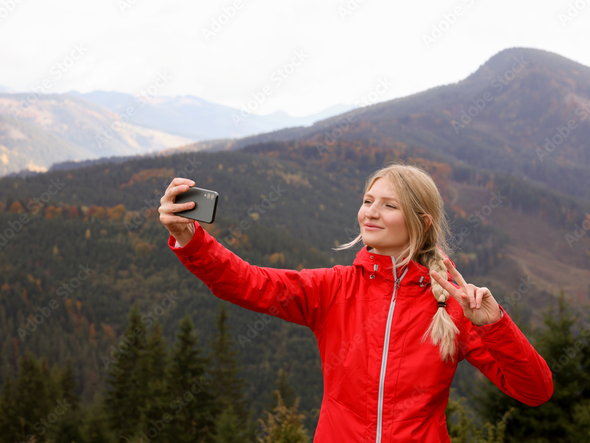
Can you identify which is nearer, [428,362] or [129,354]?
[428,362]

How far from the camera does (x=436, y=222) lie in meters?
2.57

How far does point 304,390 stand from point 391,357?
7014cm

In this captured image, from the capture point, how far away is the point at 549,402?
11.2 metres

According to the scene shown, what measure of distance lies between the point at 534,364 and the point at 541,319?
13.1 meters

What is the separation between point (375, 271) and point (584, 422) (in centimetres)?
1043

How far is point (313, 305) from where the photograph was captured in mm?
2504

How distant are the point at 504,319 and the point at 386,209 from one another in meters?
0.83

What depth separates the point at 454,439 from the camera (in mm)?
6121

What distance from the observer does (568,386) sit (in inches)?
448

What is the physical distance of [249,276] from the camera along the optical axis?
91.8 inches

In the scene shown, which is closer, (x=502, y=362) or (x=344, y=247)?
(x=502, y=362)

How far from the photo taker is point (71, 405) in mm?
36343

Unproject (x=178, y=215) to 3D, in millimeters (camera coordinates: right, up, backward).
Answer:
(-564, 28, -2193)

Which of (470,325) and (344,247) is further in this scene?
(344,247)

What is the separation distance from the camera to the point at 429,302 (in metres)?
2.38

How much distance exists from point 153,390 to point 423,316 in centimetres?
2760

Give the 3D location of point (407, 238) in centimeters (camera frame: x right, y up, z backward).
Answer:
(64, -9, -253)

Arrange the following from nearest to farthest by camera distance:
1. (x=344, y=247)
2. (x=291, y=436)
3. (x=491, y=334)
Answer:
1. (x=491, y=334)
2. (x=344, y=247)
3. (x=291, y=436)

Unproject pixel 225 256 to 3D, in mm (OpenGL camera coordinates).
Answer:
(-350, -180, -2302)

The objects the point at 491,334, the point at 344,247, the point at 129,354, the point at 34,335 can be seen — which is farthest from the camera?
the point at 34,335

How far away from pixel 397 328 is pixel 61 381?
1785 inches

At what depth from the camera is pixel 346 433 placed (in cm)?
224
